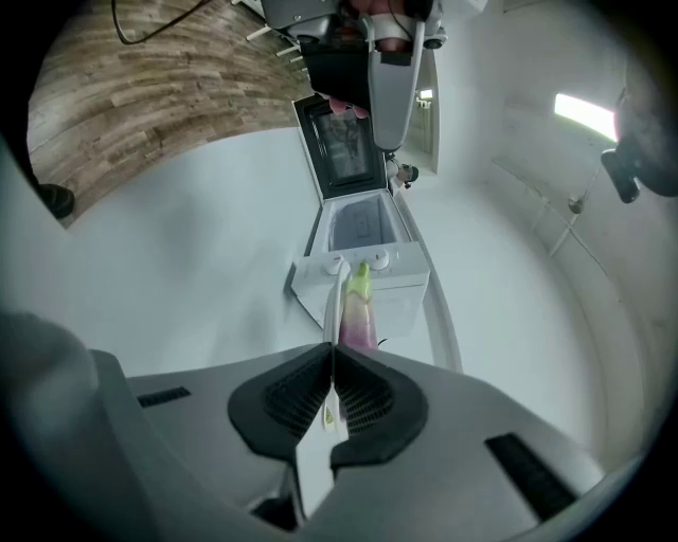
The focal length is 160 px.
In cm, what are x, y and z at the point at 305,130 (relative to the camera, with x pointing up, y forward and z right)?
(44.8, 42.6, -10.0)

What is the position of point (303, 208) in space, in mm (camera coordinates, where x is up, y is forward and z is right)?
(171, 440, -94)

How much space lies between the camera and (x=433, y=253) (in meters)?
1.491

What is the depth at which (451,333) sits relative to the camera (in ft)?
3.381

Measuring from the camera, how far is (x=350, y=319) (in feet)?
0.427

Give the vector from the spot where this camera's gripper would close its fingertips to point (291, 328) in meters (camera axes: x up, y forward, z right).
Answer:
(-0.071, 0.200, -0.083)

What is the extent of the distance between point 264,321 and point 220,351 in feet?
0.285

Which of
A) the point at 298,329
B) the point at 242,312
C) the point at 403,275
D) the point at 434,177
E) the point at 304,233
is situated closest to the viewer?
the point at 242,312

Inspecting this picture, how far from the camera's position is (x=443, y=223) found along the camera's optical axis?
1717 millimetres

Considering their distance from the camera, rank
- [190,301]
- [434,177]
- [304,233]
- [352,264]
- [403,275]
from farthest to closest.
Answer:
[434,177]
[304,233]
[352,264]
[403,275]
[190,301]

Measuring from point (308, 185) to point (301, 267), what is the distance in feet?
1.075

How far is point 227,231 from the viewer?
180 millimetres

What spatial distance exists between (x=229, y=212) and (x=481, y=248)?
2056mm

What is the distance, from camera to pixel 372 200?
0.563 metres

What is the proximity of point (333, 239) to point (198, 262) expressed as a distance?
1.277 ft

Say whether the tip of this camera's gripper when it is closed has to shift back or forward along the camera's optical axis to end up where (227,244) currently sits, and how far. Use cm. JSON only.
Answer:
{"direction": "forward", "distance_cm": 7.3}

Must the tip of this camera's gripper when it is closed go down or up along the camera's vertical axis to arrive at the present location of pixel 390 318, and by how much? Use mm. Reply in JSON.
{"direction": "down", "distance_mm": 63}

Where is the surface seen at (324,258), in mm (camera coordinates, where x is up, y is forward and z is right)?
(17, 317, -23)

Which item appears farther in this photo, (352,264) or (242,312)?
(352,264)

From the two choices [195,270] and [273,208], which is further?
[273,208]

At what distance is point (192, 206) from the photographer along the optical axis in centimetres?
13.0

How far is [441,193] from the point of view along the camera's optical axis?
213.6 centimetres

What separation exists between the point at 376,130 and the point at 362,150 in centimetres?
45.9

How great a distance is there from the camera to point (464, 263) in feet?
4.325

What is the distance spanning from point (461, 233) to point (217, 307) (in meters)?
2.146

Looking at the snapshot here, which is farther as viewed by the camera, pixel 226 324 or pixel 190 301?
pixel 226 324

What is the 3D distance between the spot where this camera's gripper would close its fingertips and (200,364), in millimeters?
137
